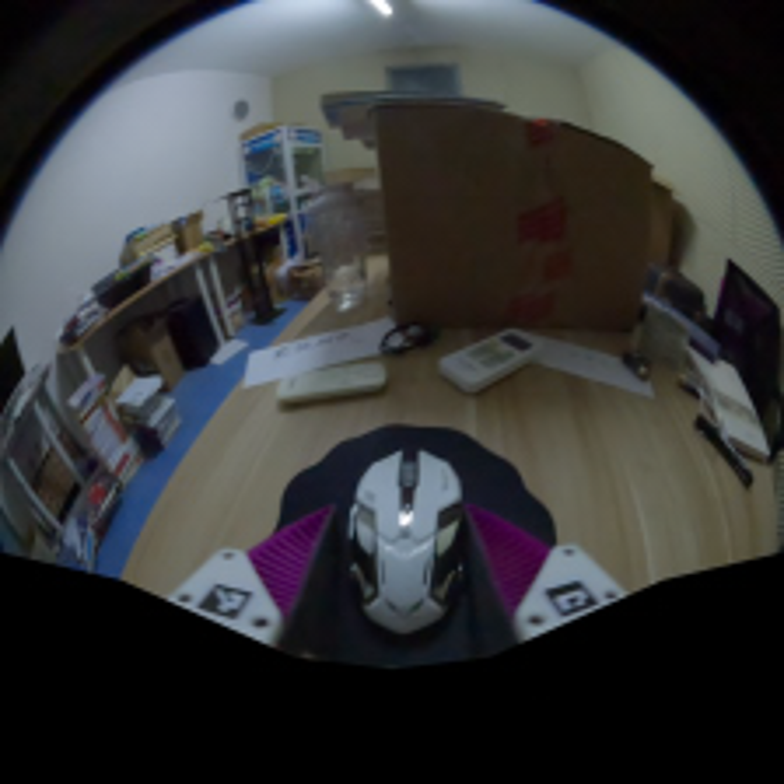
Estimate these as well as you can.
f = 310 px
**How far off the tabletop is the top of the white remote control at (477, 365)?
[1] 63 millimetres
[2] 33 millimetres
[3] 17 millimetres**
[3]

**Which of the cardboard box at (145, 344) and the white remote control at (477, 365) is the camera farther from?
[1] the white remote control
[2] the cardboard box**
[2]

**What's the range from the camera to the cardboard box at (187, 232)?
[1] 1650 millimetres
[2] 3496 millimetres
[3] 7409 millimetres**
[1]

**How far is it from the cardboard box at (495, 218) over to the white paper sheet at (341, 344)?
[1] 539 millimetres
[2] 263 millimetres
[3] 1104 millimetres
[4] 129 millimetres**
[2]

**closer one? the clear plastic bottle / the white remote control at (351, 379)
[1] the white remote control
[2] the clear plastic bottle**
[1]

